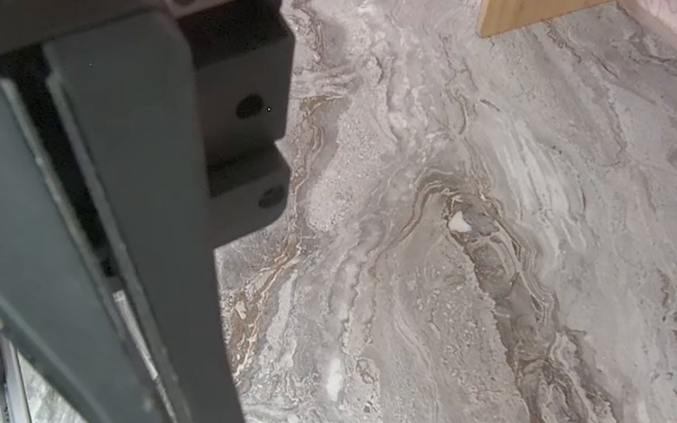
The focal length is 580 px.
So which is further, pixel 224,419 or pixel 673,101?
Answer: It would be pixel 673,101.
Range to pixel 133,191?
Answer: 8.0 cm, roughly.
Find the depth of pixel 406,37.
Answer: Its depth is about 68.9 cm.
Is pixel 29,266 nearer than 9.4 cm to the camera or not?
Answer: Yes.
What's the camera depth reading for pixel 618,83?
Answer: Depth: 64.8 cm.
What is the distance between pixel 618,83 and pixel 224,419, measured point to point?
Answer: Best guess: 65.7 cm.
